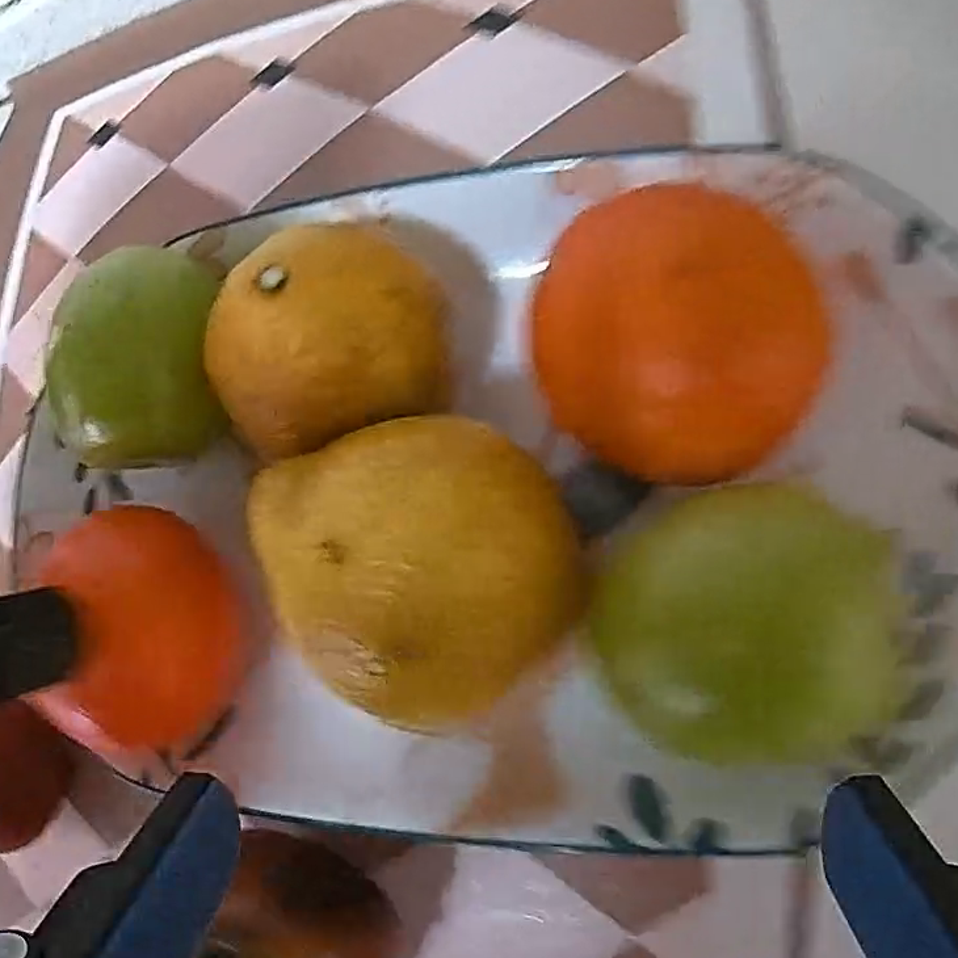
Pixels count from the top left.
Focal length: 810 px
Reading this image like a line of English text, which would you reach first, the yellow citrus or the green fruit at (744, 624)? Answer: The yellow citrus
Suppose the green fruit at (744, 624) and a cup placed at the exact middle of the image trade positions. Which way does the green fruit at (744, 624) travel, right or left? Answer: Left
